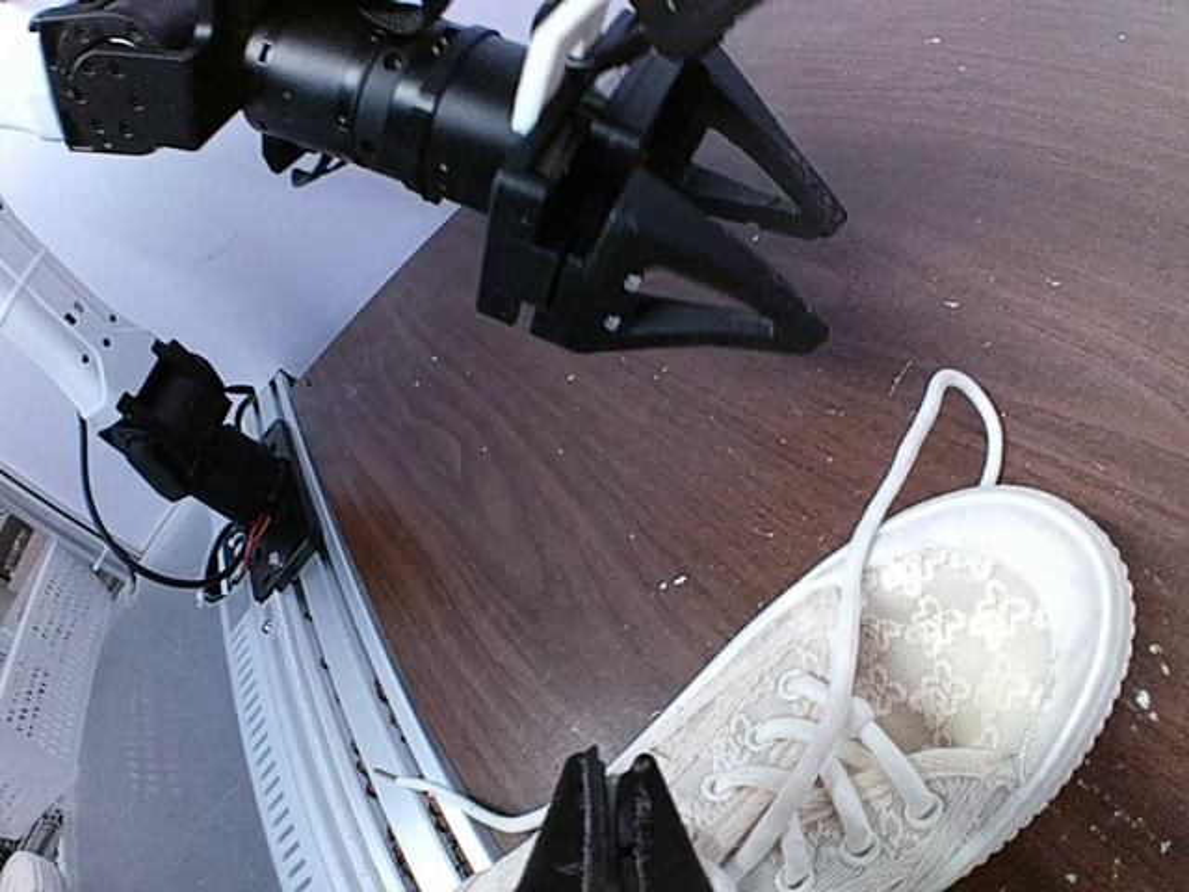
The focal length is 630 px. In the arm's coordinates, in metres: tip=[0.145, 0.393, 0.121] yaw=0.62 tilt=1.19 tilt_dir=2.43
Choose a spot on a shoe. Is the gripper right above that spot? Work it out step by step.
Shoe: pixel (844, 785)
Where the gripper would land: (722, 806)
Error right in the picture ≈ 0.026 m
Error up in the picture ≈ 0.001 m
Picture right, in the arm's axes = (cos(yaw), sin(yaw)) = (cos(0.62), sin(0.62)) = (0.814, 0.581)
Picture up, in the arm's axes = (-sin(yaw), cos(yaw)) = (-0.581, 0.814)
Move = error right × picture right + error up × picture up = 0.026 × (0.814, 0.581) + 0.001 × (-0.581, 0.814) = (0.021, 0.016) m
Target = tip + move = (0.145, 0.393) + (0.021, 0.016) = (0.166, 0.409) m
Length of the move = √(0.021² + 0.016²) = 0.026 m
Lined up (within 0.02 m)? 0.026 ≥ 0.02, so no
